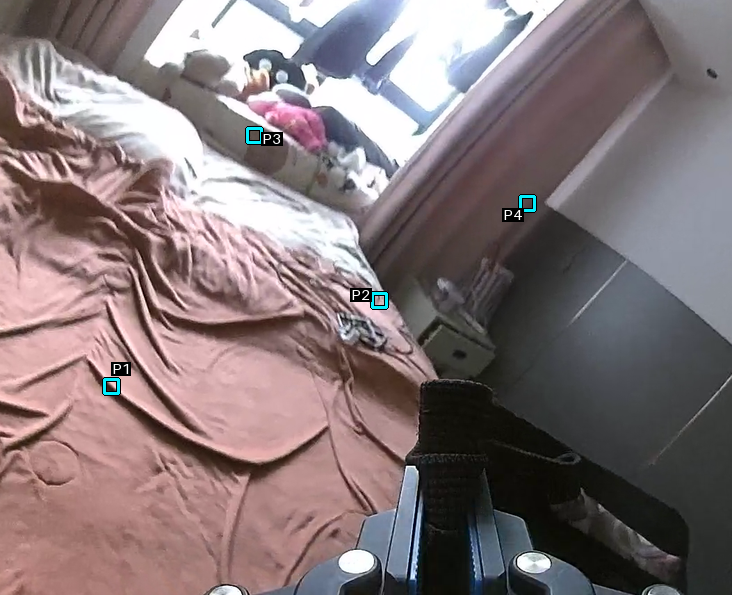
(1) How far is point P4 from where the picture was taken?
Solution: 1.97 meters
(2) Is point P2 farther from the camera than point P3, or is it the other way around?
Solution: point P3
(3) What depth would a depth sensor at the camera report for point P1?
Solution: 0.44 meters
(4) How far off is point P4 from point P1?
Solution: 1.96 meters
